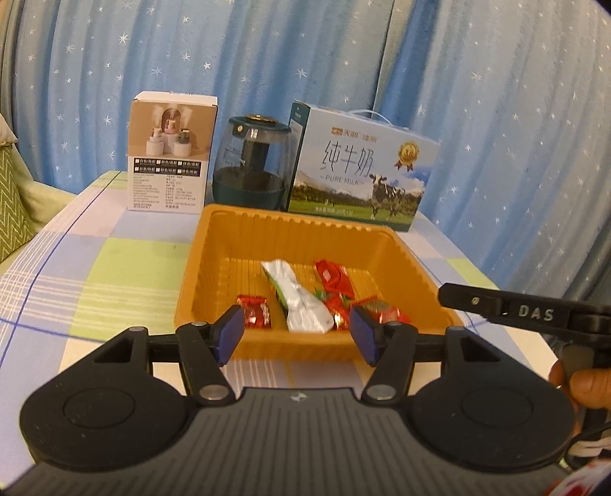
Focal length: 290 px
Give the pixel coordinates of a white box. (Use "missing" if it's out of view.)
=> [172, 153]
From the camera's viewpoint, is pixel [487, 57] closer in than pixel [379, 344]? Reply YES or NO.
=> NO
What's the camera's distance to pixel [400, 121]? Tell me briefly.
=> From the viewpoint of this photo, pixel [400, 121] is 26 inches away.
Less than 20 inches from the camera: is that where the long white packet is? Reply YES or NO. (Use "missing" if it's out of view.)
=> YES
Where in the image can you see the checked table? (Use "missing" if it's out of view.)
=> [115, 267]
